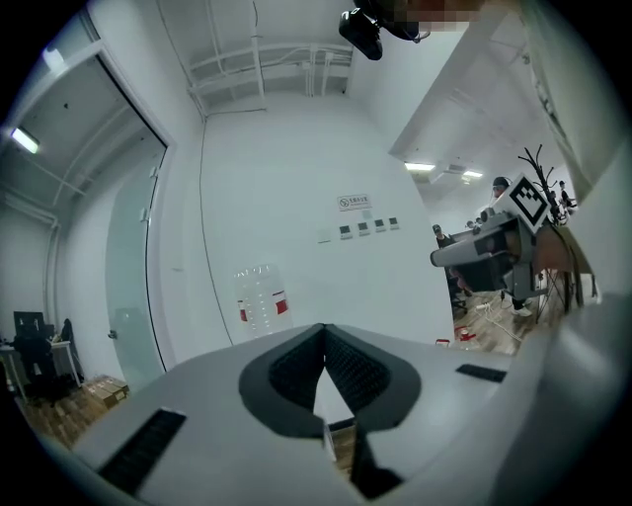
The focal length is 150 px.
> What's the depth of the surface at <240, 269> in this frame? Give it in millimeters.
876
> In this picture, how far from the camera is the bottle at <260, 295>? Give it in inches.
25.8
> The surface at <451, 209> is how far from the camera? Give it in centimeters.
392.8
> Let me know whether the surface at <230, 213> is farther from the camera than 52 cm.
Yes
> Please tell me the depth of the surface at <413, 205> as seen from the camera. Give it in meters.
1.129
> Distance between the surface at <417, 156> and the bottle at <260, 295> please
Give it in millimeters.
4145
